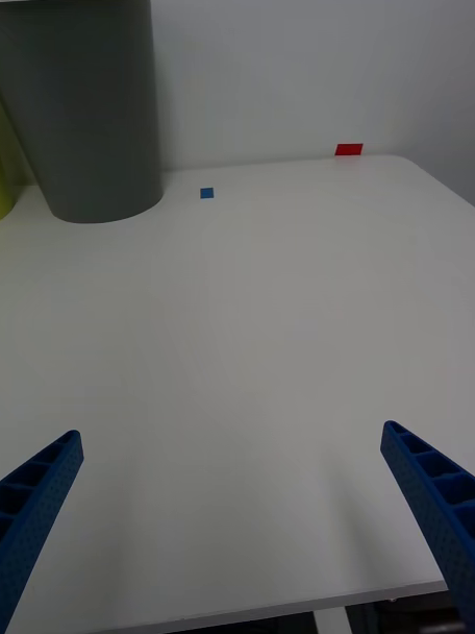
farther item, point 169,632 vs the gray bin @ 82,112: The gray bin @ 82,112.
estimated depth of point 298,491: 0.23 meters.
camera depth of point 263,582: 0.19 meters.
camera range to point 354,408: 0.27 meters.
point 124,331 camera range: 0.34 meters.
point 27,489 distance to camera: 0.11 meters.
